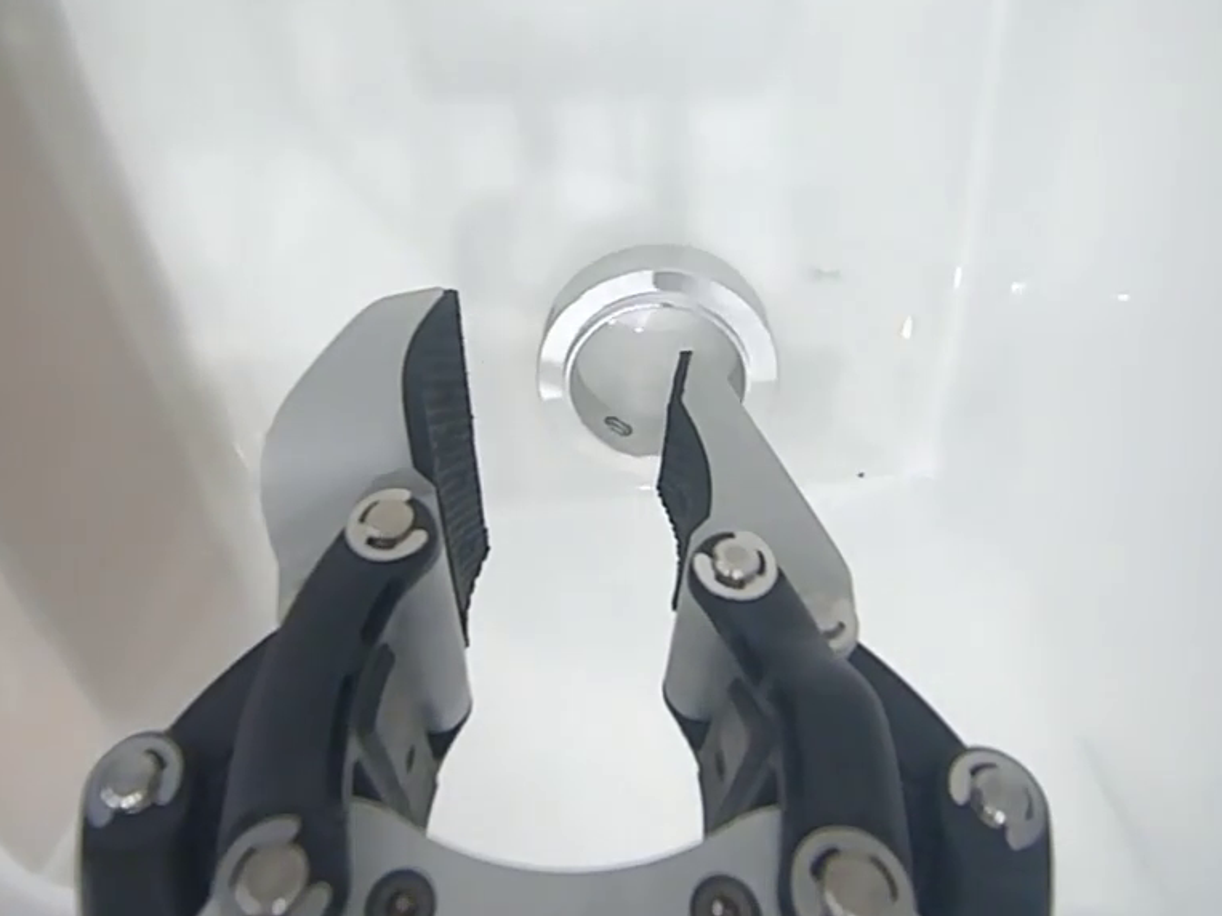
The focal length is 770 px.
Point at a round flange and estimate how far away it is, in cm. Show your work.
Pixel: (619, 327)
Edge pixels: (554, 403), (746, 284)
Apparent size = sqrt((746 - 554)**2 + (403 - 284)**2) = 226 px
Real size ~ 4.6 cm
Depth = focal length * real size / apparent size = 770 * 4.6 / 226 = 15.7 cm
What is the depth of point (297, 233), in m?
0.160
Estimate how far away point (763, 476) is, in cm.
10.2
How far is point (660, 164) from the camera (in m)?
0.149
